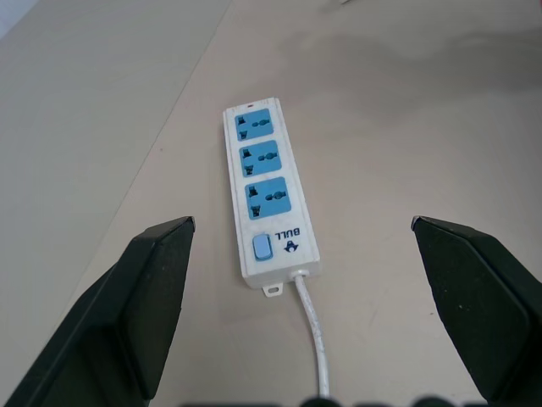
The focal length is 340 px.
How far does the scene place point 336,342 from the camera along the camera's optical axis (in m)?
0.23

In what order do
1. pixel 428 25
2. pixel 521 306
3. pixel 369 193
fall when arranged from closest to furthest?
1. pixel 521 306
2. pixel 369 193
3. pixel 428 25

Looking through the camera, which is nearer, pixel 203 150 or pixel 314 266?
pixel 314 266

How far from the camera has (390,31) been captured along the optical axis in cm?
38.6

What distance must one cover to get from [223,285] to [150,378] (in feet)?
0.67

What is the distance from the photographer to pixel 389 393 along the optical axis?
212 mm

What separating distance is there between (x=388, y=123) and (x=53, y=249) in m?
0.35

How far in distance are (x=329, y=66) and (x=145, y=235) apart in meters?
0.35

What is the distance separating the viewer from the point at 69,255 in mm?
314

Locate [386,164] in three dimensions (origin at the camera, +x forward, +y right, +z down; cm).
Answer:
(29.9, 10.3, -3.7)

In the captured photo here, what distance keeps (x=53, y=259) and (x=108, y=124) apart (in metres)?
0.17

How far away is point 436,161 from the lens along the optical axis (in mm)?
290

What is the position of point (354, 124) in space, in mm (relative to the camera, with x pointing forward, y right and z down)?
(328, 82, -80)

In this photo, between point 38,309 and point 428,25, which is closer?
point 38,309

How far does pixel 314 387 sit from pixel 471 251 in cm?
18.6

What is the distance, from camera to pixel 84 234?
0.32m

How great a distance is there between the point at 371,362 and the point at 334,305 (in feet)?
0.15

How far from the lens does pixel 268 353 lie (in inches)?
9.36

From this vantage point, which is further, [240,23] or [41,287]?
[240,23]

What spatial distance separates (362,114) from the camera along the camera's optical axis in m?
0.33

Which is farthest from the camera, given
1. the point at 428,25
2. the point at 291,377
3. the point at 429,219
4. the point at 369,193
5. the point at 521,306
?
the point at 428,25

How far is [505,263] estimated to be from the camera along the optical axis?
0.225ft

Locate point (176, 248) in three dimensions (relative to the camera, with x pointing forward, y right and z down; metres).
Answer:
(0.087, -0.025, 0.011)
